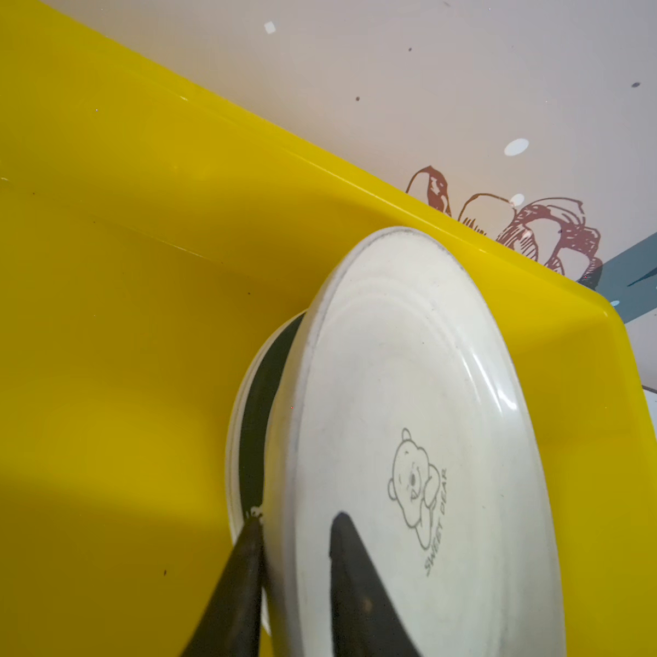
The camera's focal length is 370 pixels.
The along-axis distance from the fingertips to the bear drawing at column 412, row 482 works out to 4.6 centimeters.
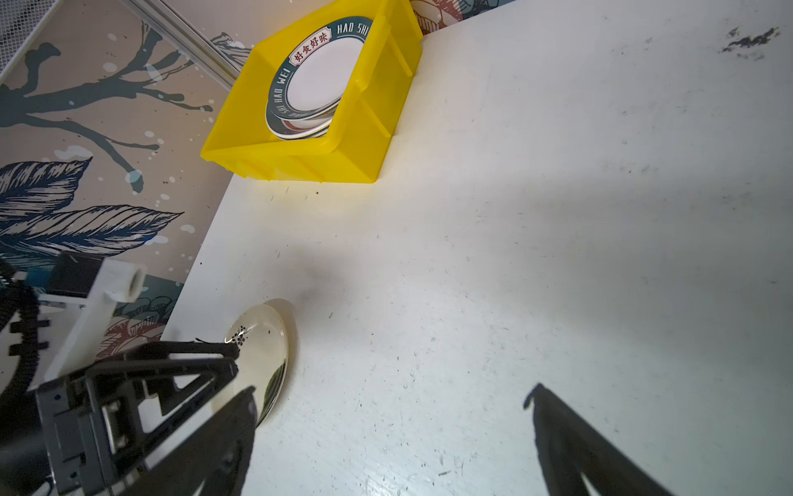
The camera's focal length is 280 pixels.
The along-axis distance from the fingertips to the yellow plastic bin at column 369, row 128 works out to 30.6 centimeters.
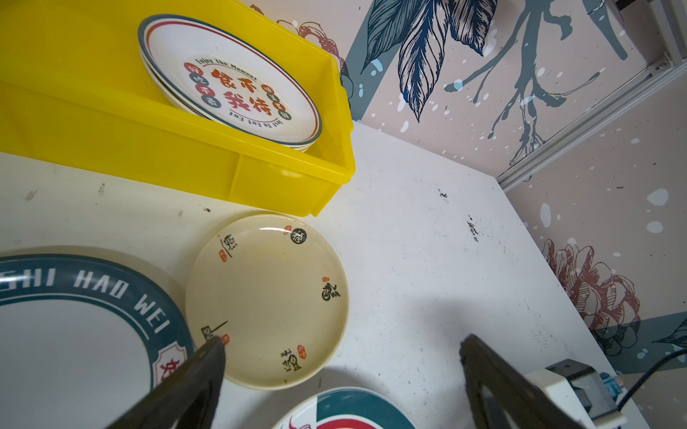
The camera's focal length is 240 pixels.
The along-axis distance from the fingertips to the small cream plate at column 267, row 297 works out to 11.3 centimeters.
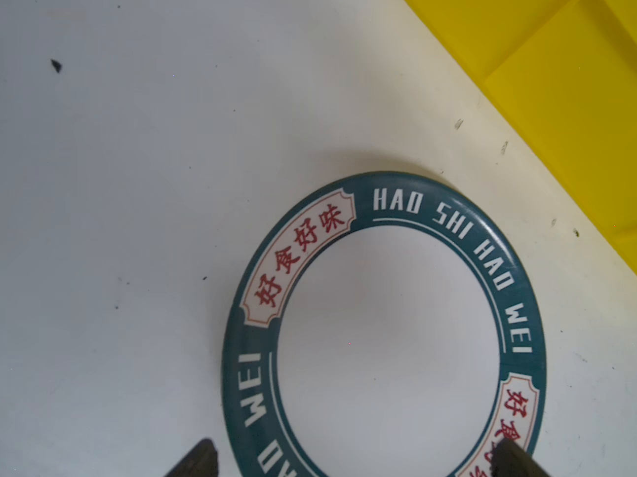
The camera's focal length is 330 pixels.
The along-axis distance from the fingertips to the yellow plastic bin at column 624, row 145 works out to 14.6 centimeters.
